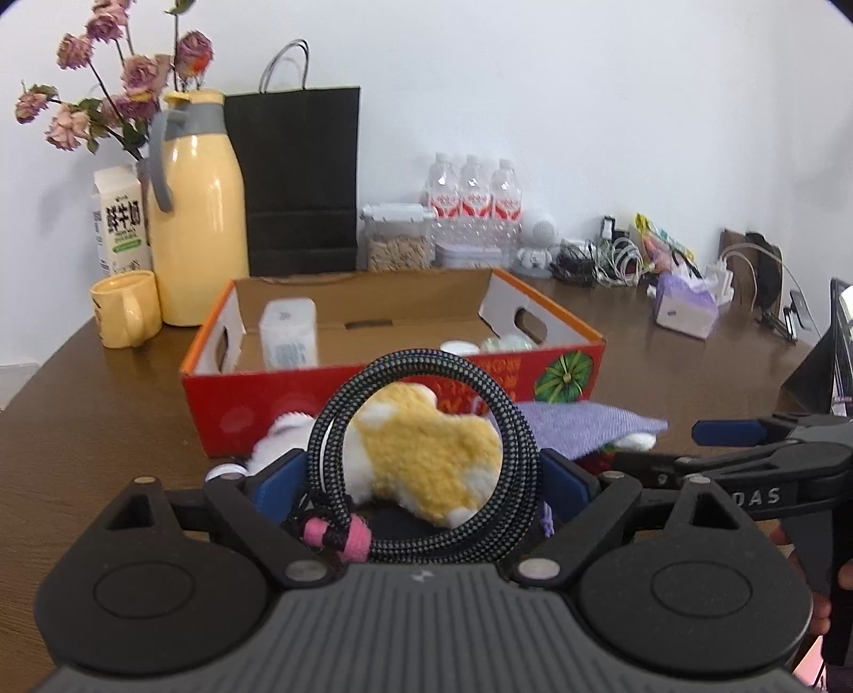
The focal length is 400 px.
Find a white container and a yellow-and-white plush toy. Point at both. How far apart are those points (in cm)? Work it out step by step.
White container: pixel (288, 333), depth ≈ 27.9 cm
Yellow-and-white plush toy: pixel (427, 453), depth ≈ 18.2 cm
Gap across the image ≈ 11.8 cm
Depth gap = 27.9 − 18.2 = 9.7 cm
Distance = √(gap across the image² + depth gap²) = √(11.8² + 9.7²) = 15.3 cm
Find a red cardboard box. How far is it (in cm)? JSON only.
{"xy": [256, 411], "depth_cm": 25.0}
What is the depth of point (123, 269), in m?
0.470
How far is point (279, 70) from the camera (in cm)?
53.9
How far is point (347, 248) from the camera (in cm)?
61.4
